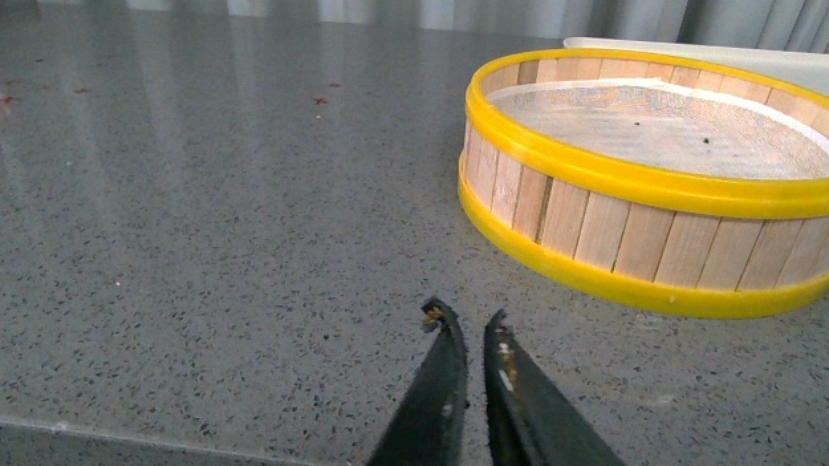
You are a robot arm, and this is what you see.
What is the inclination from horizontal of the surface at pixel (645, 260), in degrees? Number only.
89
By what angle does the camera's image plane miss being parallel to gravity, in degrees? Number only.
32
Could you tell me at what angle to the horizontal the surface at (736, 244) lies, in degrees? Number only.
90
